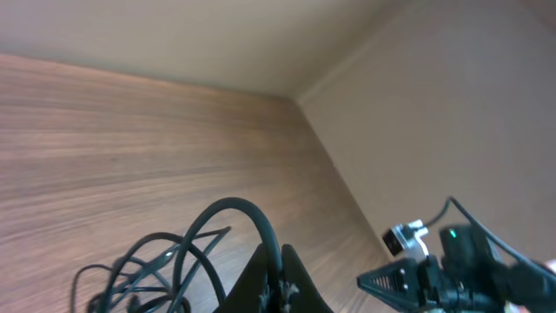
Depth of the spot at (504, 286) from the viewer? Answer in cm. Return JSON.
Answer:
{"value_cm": 36.8}
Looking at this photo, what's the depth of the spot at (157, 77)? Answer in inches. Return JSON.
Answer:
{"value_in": 23.4}
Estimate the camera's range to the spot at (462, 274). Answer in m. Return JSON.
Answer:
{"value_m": 0.405}
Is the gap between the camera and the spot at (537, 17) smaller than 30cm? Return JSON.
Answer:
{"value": false}
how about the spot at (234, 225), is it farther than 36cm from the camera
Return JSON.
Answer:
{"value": true}
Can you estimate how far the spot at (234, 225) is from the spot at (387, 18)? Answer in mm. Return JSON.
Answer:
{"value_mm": 751}
